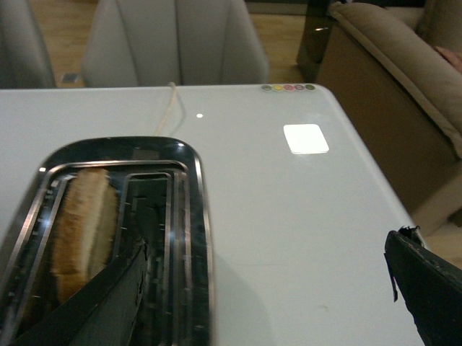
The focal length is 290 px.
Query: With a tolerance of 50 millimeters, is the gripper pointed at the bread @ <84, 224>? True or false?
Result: False.
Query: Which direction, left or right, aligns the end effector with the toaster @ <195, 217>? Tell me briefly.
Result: Left.
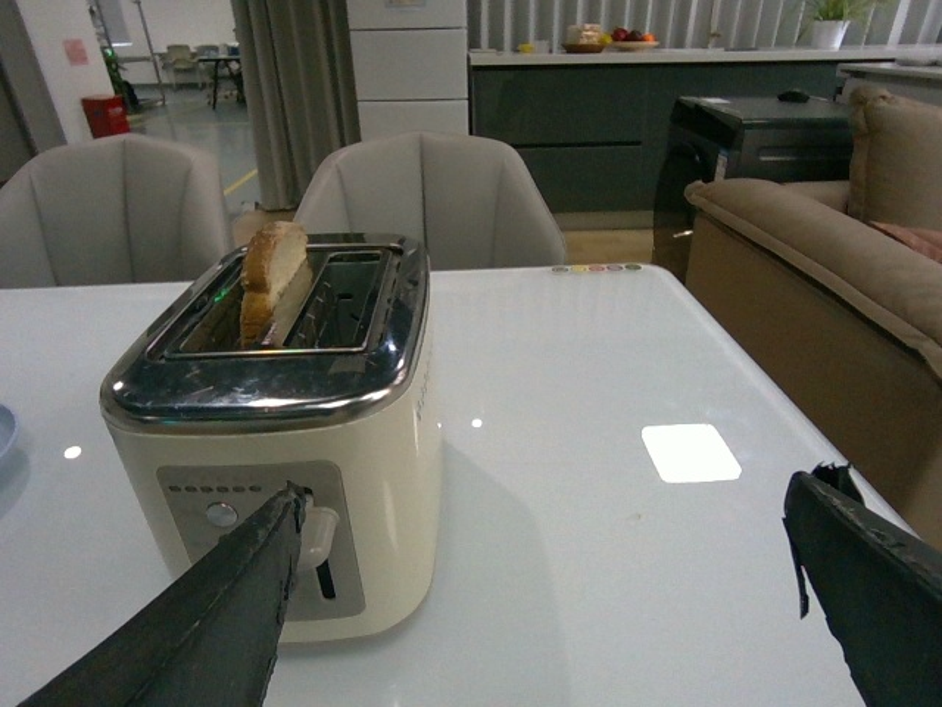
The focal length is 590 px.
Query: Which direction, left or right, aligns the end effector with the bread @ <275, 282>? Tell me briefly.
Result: Left.
